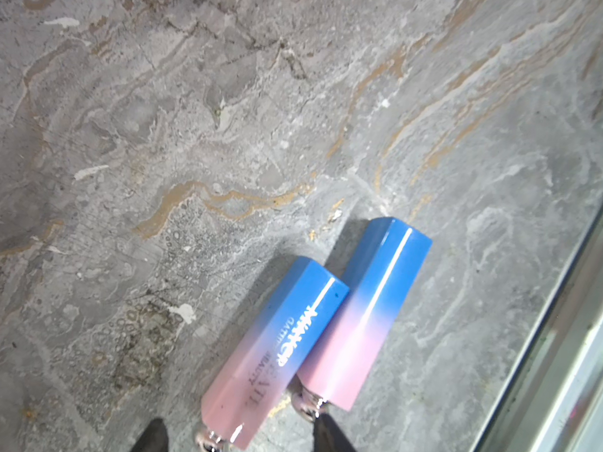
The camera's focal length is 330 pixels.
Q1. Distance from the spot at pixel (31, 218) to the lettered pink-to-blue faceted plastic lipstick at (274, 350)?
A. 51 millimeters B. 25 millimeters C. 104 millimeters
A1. C. 104 millimeters

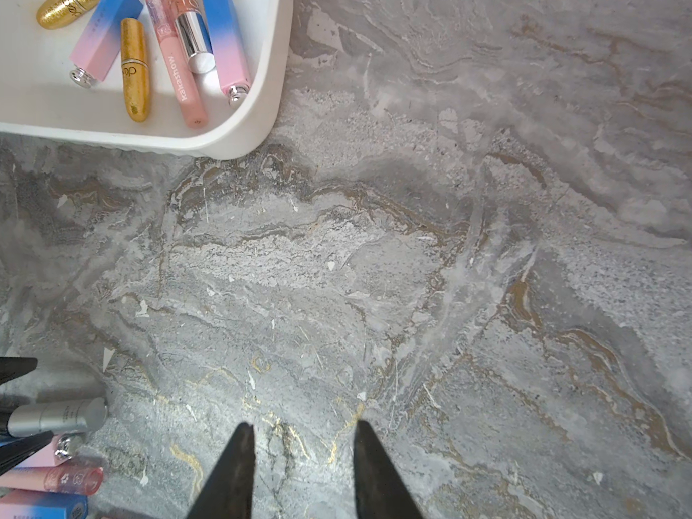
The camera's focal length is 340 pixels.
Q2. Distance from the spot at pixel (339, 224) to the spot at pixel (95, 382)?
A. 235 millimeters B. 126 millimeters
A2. A. 235 millimeters

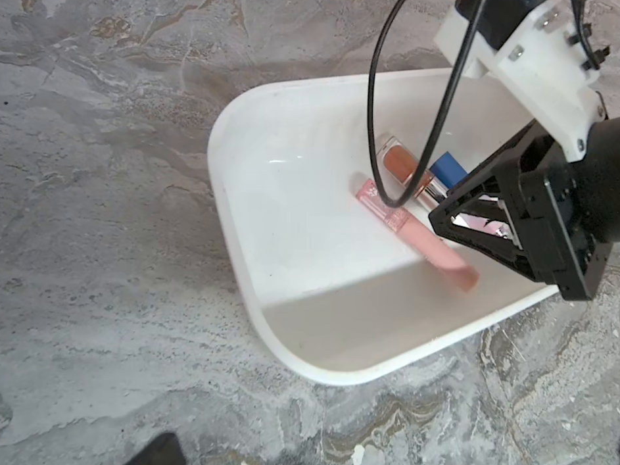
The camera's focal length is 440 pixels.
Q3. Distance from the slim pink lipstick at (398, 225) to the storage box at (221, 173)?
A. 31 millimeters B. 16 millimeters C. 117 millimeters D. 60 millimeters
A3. C. 117 millimeters

